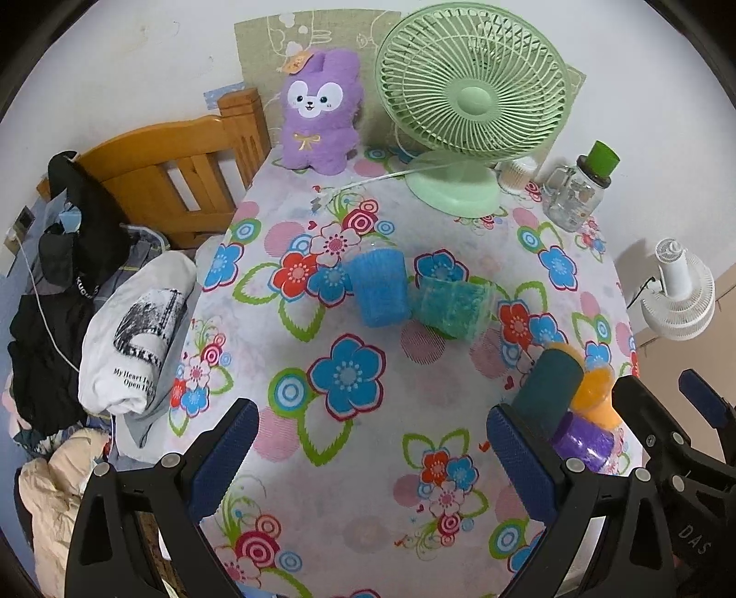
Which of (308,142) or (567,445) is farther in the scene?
(308,142)

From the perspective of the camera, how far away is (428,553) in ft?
0.746

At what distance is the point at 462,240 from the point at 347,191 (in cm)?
19.6

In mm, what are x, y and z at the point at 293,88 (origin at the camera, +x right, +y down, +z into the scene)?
(-120, -361, 317)

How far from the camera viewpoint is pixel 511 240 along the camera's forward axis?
1.311ft

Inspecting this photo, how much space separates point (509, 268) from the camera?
37.7cm

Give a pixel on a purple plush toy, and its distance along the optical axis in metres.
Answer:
(322, 106), 0.331 metres

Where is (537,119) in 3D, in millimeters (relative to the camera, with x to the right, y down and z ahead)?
(172, -207, 198)

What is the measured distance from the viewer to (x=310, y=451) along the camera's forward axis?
0.272 metres

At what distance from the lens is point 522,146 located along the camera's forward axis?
0.247m

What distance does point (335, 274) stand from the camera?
0.356 metres

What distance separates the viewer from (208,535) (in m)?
0.216

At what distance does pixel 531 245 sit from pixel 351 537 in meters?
0.482

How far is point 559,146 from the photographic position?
1.281 feet

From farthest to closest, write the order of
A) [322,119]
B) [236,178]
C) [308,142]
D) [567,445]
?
[236,178] > [308,142] > [322,119] > [567,445]

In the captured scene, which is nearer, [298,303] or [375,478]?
[375,478]

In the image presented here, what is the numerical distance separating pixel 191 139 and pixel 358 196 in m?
0.385

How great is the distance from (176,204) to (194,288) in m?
0.292

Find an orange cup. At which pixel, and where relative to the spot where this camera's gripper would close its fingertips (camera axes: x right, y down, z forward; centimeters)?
[596, 398], offset (26.7, 5.8, 11.5)
